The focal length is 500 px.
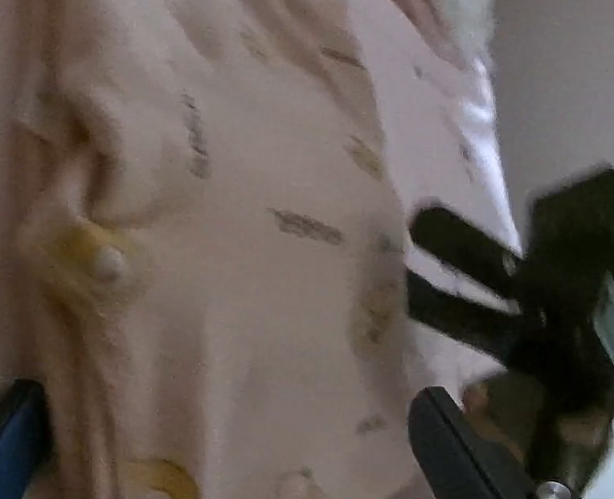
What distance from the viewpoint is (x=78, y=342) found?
8.5 centimetres

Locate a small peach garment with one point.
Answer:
(223, 285)

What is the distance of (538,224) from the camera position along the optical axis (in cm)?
25.1

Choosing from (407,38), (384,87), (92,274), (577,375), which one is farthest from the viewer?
(407,38)

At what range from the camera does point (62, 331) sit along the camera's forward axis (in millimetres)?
84

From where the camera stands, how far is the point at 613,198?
209 mm

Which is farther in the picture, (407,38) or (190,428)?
(407,38)

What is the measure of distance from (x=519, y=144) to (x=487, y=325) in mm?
1263

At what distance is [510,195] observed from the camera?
4.372 ft

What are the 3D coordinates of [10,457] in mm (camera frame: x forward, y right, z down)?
(68, -50, 36)

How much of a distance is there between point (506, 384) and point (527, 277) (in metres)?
0.075

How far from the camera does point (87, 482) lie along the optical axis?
0.079 meters

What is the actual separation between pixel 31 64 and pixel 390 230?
140 mm

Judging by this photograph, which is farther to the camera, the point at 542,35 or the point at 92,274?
the point at 542,35

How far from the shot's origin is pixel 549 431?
0.200 m

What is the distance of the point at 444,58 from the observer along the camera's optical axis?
2.179ft

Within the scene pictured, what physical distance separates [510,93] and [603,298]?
4.547 feet

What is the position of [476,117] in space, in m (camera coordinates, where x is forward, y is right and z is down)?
(0.860, 0.318, -0.241)
